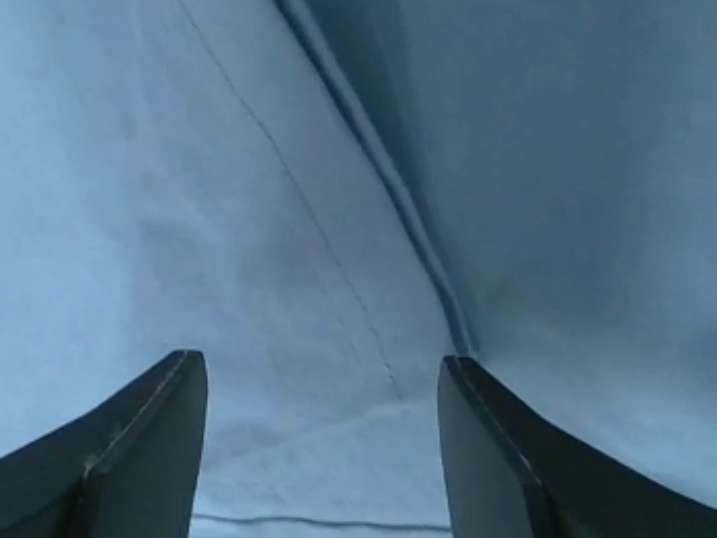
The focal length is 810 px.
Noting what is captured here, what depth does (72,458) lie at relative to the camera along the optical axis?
91 mm

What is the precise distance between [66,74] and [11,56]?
15mm

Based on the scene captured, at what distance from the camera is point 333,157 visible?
0.506 ft

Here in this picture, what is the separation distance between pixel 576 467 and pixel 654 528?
0.84 inches

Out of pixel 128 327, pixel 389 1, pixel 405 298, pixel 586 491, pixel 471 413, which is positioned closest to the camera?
pixel 586 491

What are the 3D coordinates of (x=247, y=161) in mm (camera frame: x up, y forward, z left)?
(22, 162, 22)

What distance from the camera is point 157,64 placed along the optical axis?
6.24 inches

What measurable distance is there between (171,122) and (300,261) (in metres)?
0.04

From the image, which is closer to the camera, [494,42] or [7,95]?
[494,42]

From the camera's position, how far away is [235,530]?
0.727ft

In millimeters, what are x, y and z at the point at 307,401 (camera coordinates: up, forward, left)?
(-31, 187, 12)

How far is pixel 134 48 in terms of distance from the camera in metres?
0.16

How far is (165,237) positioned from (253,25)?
0.06 meters

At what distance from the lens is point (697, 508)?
80 mm

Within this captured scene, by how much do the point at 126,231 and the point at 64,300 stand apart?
3.4cm

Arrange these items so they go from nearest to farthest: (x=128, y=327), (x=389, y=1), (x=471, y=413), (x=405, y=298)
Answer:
(x=471, y=413) < (x=389, y=1) < (x=405, y=298) < (x=128, y=327)

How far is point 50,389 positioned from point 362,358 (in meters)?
0.10

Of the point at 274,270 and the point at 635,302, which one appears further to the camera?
the point at 274,270

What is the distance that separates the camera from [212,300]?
18.3cm

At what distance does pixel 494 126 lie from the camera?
0.14 m

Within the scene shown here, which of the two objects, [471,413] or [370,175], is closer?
[471,413]

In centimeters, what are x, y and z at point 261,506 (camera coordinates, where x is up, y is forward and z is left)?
(-6.3, 21.1, 2.6)

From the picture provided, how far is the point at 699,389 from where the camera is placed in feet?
0.49
